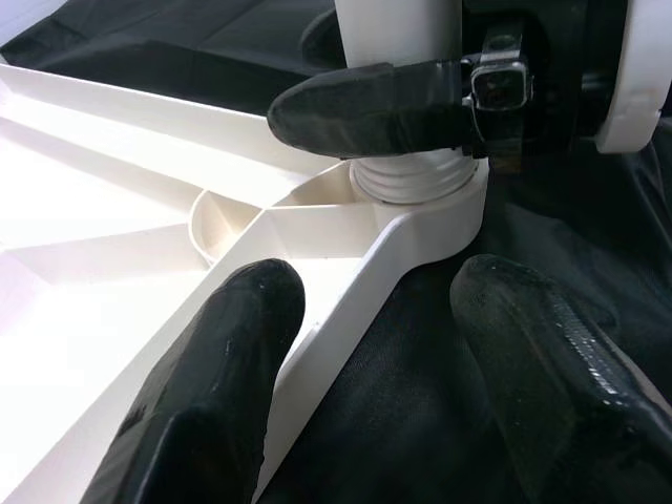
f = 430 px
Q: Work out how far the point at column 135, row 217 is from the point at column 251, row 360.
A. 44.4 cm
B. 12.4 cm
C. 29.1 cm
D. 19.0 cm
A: D.
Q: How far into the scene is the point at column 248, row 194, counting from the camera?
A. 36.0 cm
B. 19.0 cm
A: B.
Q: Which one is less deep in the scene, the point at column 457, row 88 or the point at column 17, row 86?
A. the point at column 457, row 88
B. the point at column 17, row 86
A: A.
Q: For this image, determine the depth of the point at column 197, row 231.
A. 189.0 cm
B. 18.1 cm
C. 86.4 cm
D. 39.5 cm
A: B.
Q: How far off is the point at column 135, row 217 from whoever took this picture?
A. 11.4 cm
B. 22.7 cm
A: B.
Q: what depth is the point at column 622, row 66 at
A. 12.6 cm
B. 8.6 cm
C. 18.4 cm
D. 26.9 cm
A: B.
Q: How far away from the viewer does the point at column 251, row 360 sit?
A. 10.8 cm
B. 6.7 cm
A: B.
